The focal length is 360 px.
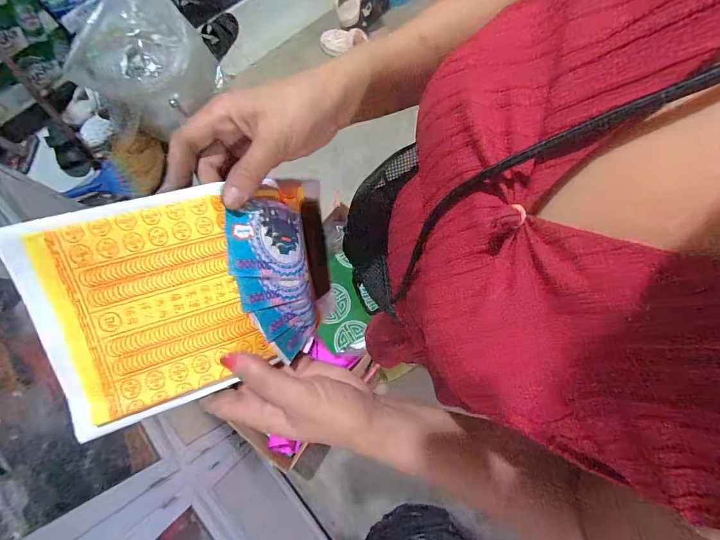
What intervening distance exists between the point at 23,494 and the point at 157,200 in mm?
515

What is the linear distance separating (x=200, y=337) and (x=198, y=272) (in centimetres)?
4.5

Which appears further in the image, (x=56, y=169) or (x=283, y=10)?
(x=283, y=10)

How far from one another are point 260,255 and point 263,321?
0.162 ft

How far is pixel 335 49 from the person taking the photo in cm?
151.6

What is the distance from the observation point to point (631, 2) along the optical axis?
0.14m

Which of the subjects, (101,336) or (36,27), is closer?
(101,336)

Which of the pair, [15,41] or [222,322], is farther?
[15,41]

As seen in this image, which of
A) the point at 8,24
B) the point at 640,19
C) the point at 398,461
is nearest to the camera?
the point at 640,19

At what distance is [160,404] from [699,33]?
32.1cm

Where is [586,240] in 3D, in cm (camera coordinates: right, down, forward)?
(9.2, -1.2, 14.5)

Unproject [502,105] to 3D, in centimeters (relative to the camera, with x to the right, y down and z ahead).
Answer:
(7.4, -8.5, 18.6)

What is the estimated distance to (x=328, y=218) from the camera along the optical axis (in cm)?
115.9

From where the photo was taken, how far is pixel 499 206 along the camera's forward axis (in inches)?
7.06

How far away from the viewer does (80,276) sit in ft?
0.74

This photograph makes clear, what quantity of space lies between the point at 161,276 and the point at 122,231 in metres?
0.04

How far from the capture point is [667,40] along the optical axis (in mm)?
125

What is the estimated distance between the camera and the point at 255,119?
25.5cm

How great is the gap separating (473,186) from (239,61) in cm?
171.5

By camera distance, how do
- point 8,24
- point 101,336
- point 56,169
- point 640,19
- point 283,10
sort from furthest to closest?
point 283,10, point 56,169, point 8,24, point 101,336, point 640,19

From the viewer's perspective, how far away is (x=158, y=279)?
0.24m

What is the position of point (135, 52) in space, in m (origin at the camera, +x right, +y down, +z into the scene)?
(-0.739, -0.718, 1.185)

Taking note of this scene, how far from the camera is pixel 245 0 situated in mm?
1576
